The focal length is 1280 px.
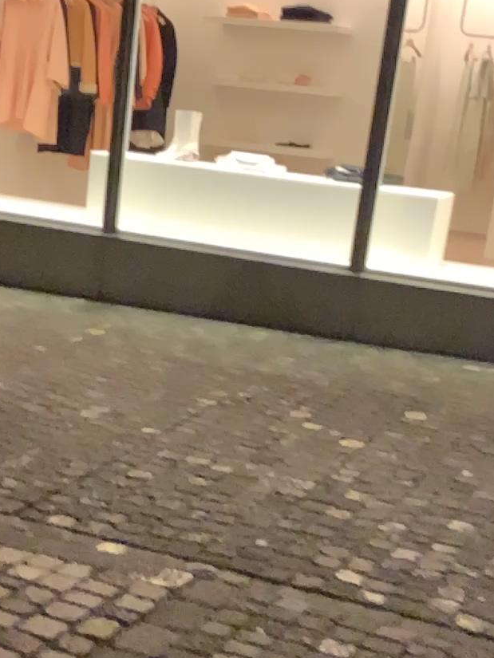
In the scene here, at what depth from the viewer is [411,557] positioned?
3.96 meters

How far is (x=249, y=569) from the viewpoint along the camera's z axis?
371 centimetres

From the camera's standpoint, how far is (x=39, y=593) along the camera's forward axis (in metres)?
3.35

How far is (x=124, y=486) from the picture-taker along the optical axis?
14.2 feet
